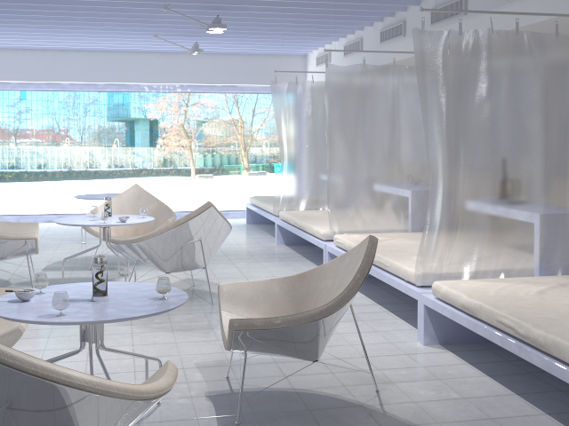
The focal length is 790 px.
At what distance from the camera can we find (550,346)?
10.8 ft

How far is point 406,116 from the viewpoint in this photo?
270 inches

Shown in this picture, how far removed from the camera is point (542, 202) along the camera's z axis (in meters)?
4.75

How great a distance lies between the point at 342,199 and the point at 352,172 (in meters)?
0.25

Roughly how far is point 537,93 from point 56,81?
7992mm

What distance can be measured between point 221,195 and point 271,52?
294 centimetres

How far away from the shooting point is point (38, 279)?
137 inches

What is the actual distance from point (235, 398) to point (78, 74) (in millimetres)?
8314

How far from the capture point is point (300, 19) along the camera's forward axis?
810 cm

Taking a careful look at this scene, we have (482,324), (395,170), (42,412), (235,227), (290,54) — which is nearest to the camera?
(42,412)

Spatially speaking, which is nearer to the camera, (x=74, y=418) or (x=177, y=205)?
(x=74, y=418)

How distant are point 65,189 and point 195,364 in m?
9.24

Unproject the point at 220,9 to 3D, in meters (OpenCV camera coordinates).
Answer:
(-0.63, -1.98, 7.58)

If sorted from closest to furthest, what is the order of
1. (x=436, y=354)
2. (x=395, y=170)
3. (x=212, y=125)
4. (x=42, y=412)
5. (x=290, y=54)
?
1. (x=42, y=412)
2. (x=436, y=354)
3. (x=395, y=170)
4. (x=290, y=54)
5. (x=212, y=125)

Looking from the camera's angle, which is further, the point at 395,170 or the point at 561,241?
the point at 395,170

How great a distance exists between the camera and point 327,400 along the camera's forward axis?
12.2ft

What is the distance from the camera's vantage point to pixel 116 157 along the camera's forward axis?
13.0 m

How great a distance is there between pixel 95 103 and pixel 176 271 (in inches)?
301

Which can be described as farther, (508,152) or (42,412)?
(508,152)

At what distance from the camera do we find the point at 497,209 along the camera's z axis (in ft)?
15.5

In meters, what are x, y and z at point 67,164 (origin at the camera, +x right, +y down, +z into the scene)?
(-3.55, -0.79, 12.89)

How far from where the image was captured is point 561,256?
489cm

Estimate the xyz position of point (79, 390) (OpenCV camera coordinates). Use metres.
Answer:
(-0.54, 0.47, 2.13)
